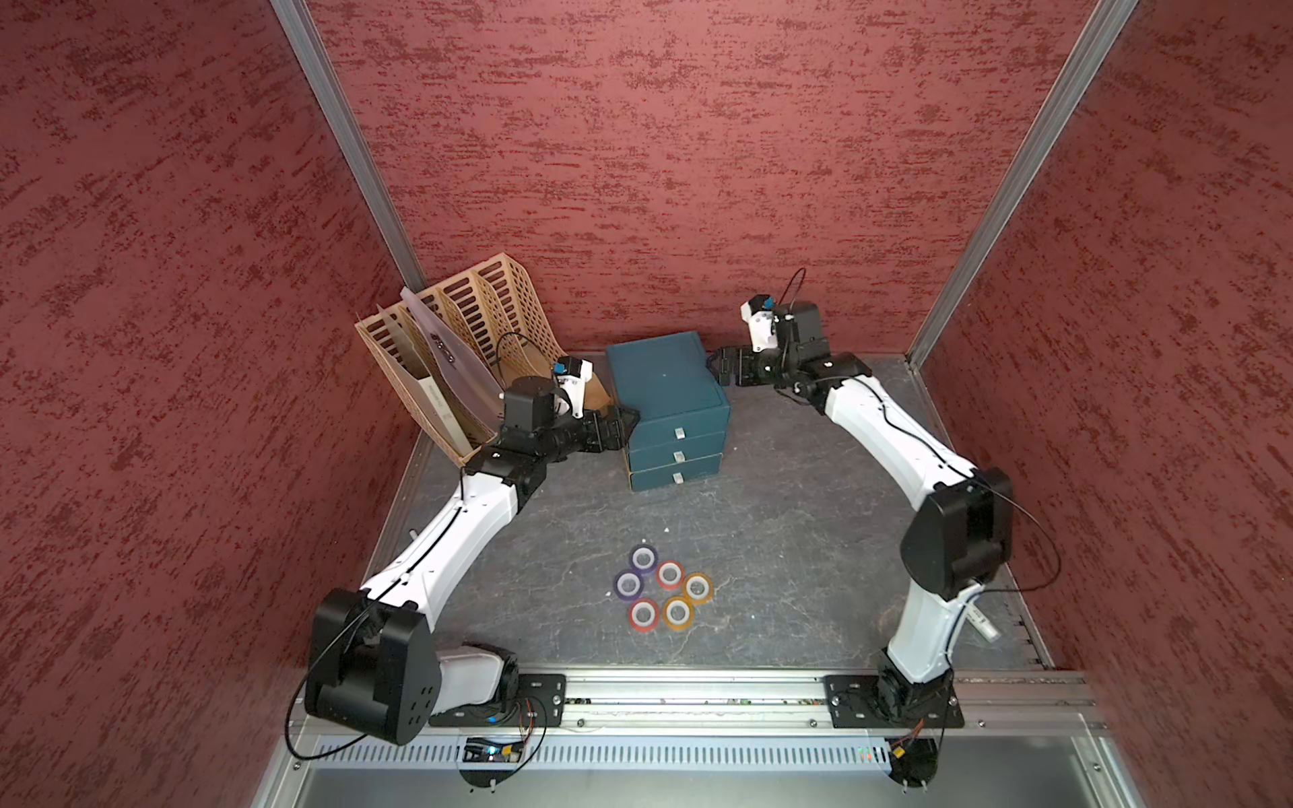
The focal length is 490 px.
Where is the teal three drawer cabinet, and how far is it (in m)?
(677, 435), 0.850 m
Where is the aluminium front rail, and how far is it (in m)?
(660, 705), 0.768 m
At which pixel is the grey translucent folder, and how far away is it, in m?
(481, 392), 1.148 m
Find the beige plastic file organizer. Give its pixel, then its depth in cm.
(452, 356), 107.1 cm
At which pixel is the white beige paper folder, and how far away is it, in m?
(420, 371), 0.786 m
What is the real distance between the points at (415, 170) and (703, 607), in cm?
95.6
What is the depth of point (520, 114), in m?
0.83
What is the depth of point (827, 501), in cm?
98.3
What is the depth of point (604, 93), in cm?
80.4
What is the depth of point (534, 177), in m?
0.92
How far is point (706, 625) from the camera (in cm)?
83.0
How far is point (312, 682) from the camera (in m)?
0.42
